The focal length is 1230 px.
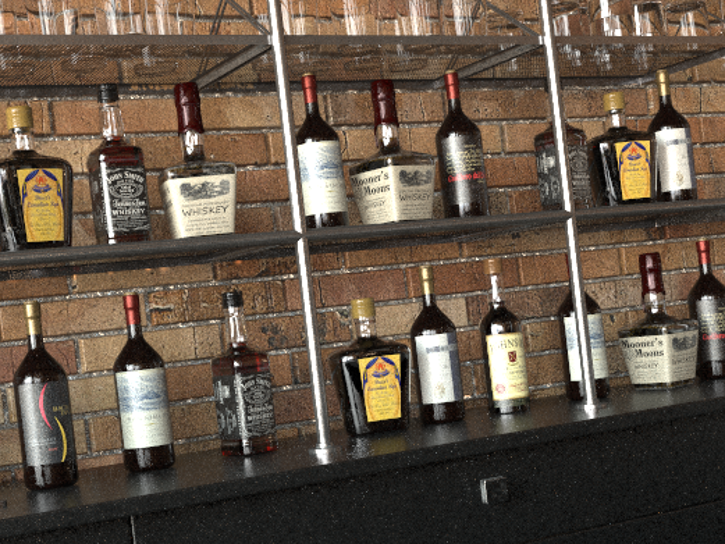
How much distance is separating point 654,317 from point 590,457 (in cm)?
54

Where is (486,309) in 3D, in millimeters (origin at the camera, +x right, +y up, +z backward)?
(260, -81, -2654)

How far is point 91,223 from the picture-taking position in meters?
2.21

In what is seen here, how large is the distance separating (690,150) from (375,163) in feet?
2.59

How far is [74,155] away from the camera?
2.21 meters

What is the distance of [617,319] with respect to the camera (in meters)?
2.83

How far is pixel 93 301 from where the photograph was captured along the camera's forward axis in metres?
2.20

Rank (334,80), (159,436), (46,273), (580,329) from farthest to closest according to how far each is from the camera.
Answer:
1. (334,80)
2. (580,329)
3. (46,273)
4. (159,436)

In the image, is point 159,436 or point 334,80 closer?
point 159,436

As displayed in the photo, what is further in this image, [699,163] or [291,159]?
[699,163]

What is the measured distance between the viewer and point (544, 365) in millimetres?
2716

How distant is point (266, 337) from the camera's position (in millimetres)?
2376

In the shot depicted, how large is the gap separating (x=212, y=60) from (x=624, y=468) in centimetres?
100

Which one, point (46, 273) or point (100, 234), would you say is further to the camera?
point (46, 273)

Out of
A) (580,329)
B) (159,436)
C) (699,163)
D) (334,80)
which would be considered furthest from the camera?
(699,163)

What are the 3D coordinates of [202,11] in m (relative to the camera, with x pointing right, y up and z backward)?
(-0.31, 0.50, -2.37)

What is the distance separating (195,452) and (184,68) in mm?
697

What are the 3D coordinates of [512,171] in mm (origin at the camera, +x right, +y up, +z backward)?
(320, 214, -2721)

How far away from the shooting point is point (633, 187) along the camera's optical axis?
2.57 metres

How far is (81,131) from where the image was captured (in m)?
2.23

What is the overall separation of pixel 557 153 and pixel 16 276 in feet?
3.30

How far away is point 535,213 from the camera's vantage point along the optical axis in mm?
2272

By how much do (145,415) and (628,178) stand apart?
114cm
